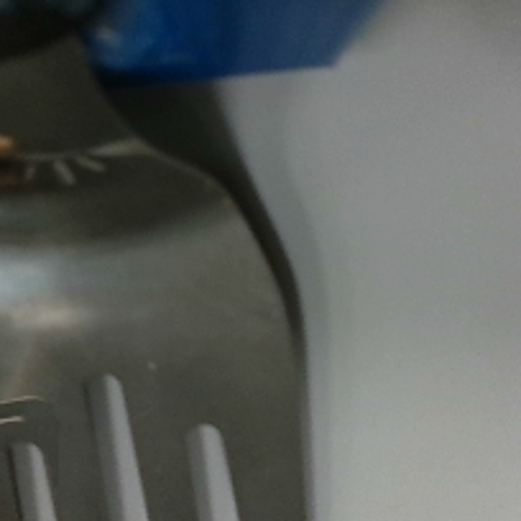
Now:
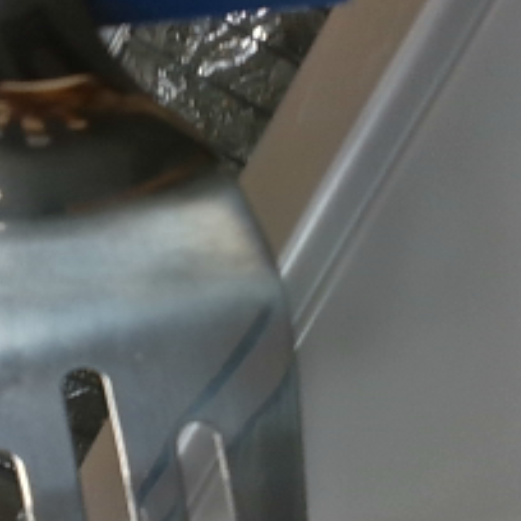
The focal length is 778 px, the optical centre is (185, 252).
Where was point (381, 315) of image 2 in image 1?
out of view
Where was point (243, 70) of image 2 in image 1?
out of view
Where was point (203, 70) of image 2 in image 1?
out of view
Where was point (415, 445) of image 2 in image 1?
out of view
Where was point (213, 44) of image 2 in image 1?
out of view
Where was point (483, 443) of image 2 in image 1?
out of view
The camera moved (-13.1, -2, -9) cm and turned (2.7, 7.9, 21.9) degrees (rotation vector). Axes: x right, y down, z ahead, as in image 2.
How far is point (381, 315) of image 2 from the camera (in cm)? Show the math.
Same point in image 1: out of view, so can't triangulate
Depth by eye ≈ 14.6 cm
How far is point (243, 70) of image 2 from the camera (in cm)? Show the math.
Same point in image 1: out of view, so can't triangulate
Depth by eye ≈ 29.9 cm
